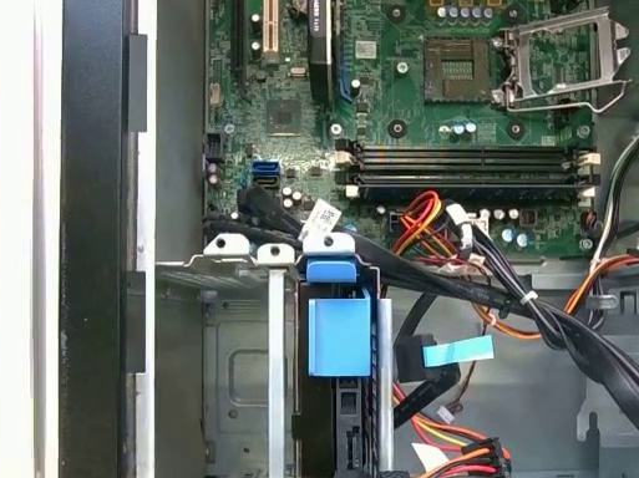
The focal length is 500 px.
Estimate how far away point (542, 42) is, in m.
0.312
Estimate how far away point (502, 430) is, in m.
0.324
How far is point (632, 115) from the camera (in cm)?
31.8
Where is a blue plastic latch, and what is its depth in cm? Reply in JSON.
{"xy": [341, 341], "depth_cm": 16.6}
